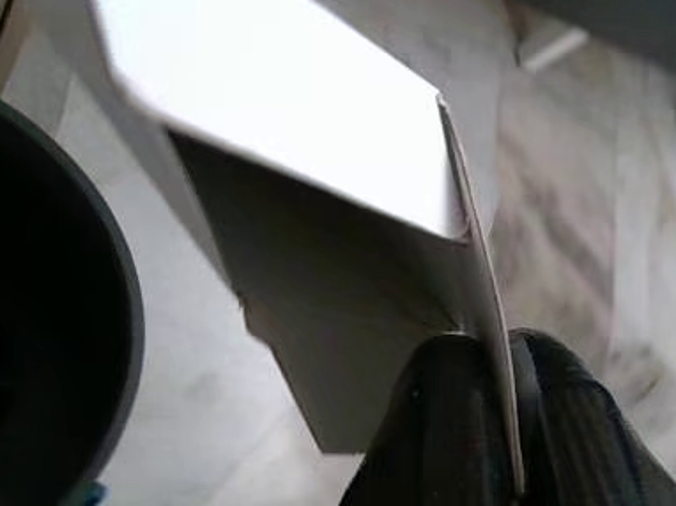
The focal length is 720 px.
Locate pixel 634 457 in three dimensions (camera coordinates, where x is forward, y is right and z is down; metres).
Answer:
(0.061, 0.027, 0.019)

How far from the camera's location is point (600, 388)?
0.070 meters

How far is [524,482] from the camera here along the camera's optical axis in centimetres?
6.4

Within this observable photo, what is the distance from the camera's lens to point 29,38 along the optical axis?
754 mm

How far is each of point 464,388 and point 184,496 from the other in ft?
2.288

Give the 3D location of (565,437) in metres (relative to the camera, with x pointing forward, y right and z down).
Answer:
(0.063, 0.021, 0.017)

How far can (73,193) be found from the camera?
0.456 metres

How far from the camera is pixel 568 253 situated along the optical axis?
110.5cm

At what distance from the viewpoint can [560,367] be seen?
0.238ft

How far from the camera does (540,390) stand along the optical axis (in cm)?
7.0

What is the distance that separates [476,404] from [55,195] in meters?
0.443

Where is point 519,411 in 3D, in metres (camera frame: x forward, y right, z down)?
(0.070, 0.018, 0.016)

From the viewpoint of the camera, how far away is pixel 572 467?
0.060 metres

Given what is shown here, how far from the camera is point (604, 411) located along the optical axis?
0.066 m

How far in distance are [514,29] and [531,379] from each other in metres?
1.201
